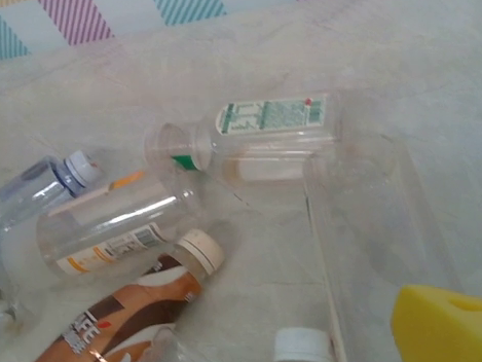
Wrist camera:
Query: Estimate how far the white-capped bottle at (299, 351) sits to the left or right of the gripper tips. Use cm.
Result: Roughly 5.6 cm to the right for the white-capped bottle at (299, 351).
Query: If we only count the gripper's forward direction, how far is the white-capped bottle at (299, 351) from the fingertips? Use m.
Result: That'd be 0.069 m.
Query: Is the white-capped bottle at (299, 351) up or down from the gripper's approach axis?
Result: In the gripper's frame, the vertical direction toward the white-capped bottle at (299, 351) is down.
